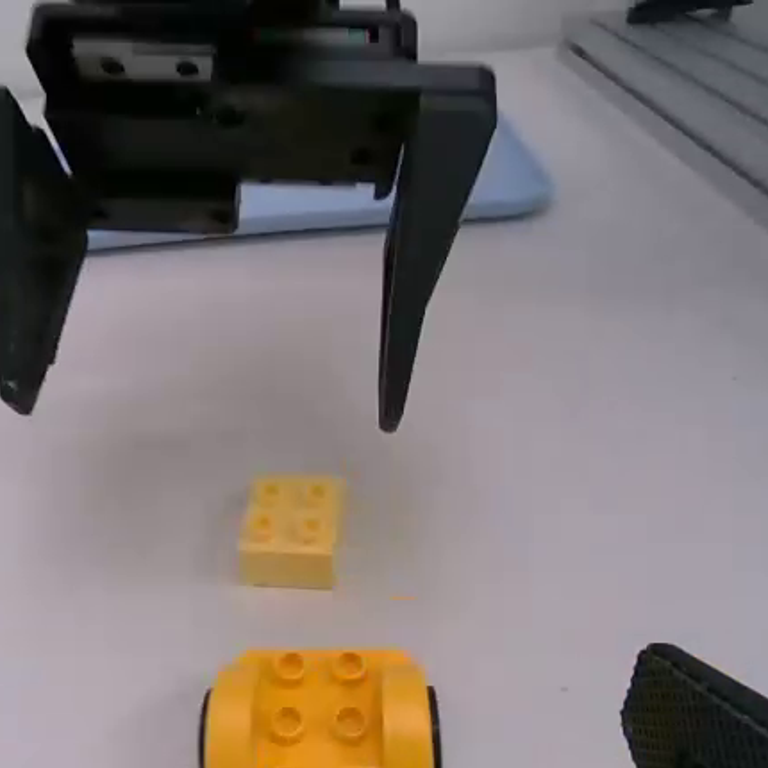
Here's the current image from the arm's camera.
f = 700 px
Is the loose block at (292, 533) positioned less than 3.3 in from the arm's fingertips? (yes/no)
no
